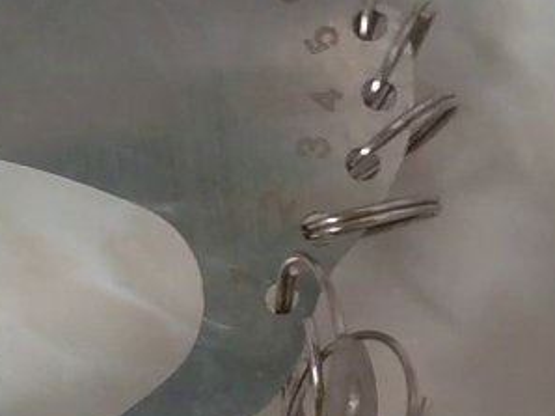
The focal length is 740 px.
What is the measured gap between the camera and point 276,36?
0.118 metres

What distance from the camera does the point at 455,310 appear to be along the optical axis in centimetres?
11.9

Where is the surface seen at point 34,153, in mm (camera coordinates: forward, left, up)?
(120, 37, 8)

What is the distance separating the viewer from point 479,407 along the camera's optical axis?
119 millimetres

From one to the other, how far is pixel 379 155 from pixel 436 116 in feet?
0.037

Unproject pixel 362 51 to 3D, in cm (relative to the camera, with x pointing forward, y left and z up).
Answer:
(11.8, -1.4, 2.4)

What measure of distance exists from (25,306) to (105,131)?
31 millimetres

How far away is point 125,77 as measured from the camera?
0.119 m

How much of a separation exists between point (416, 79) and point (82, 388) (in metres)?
0.073

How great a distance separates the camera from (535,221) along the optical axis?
118 mm

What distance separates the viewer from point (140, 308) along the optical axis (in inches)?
4.74

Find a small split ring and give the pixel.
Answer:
[403, 387]

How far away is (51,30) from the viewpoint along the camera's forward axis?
12.0 centimetres

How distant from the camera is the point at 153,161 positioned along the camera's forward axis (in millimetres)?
120

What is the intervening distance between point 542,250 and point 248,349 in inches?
2.03
